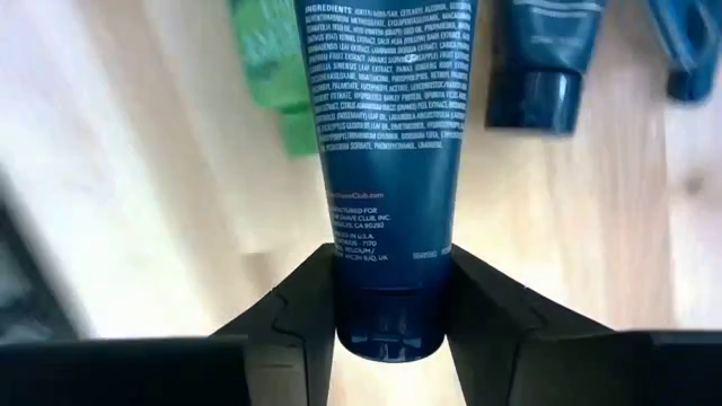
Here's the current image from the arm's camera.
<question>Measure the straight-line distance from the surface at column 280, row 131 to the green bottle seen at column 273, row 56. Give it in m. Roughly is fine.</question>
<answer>About 0.04 meters.</answer>
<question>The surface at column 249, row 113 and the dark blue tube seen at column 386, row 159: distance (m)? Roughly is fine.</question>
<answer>Roughly 0.10 meters.</answer>
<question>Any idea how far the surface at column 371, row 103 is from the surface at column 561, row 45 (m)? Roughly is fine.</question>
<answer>Close to 0.08 meters.</answer>
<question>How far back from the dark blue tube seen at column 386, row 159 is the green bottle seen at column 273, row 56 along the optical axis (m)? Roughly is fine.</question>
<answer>My estimate is 0.05 meters.</answer>
